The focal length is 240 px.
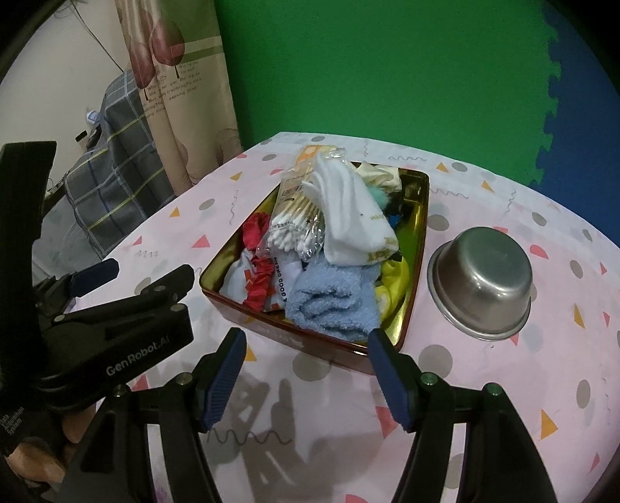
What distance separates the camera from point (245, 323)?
0.664 ft

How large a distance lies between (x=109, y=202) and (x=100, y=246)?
0.157 m

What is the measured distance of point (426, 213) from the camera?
8.05 inches

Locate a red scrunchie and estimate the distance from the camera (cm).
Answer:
(257,255), 22.1 cm

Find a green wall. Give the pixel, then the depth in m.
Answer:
[368, 69], 0.335 m

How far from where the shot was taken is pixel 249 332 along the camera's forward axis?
211mm

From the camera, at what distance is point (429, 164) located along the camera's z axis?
351mm

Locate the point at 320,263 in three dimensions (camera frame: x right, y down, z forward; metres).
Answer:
(0.010, -0.003, 0.168)

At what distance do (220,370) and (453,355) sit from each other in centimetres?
17.9

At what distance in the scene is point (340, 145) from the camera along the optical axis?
0.445 metres

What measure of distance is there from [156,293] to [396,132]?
48.8 centimetres

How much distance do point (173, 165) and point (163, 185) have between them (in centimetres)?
27.3

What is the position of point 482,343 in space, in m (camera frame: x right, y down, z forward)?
(0.156, 0.067, 0.159)

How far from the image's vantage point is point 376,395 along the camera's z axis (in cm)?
15.6

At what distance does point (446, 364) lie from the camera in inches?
6.24

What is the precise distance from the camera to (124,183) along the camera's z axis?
1.794 ft

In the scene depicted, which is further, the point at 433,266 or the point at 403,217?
the point at 403,217

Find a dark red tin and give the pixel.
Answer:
(420, 216)

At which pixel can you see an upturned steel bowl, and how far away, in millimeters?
(483,282), 157 millimeters

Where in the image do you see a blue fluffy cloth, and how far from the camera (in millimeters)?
(333,302), 143 millimeters

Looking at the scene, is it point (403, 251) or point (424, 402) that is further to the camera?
point (403, 251)

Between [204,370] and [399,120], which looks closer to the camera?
[204,370]
